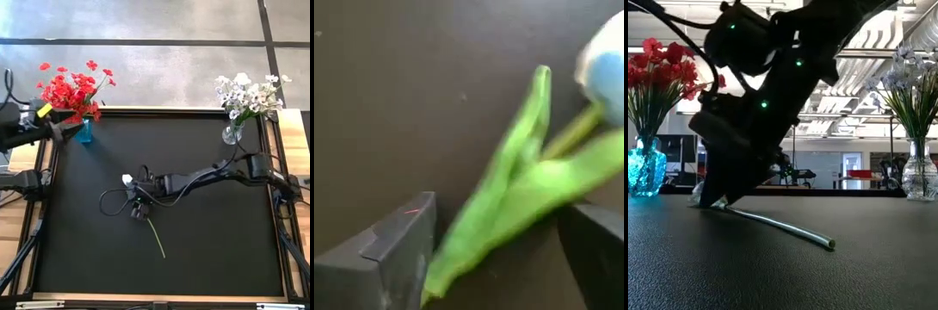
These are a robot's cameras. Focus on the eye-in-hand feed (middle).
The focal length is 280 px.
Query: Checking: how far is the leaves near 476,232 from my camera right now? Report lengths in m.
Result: approximately 0.091 m
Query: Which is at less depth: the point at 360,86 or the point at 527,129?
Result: the point at 527,129
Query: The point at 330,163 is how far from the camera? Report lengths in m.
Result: approximately 0.110 m
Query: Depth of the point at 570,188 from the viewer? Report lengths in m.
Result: approximately 0.091 m
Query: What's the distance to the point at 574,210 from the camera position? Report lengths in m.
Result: approximately 0.087 m
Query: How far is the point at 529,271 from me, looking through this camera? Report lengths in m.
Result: approximately 0.097 m
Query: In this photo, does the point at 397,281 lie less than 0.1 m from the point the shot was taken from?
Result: yes
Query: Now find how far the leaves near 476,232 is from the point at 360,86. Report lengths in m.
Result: approximately 0.076 m
